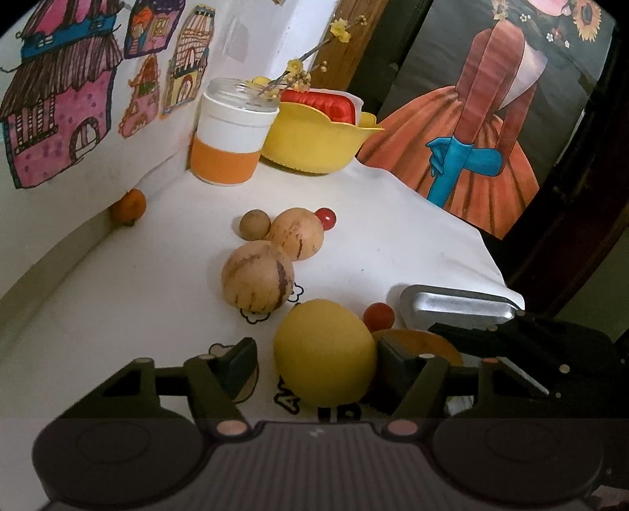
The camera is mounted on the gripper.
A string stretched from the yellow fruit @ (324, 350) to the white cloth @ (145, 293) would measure five inches.
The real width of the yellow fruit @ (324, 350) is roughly two inches.
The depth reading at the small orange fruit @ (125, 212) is seven inches.
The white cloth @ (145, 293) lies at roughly seven inches from the camera.
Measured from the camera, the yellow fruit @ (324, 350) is five inches away.
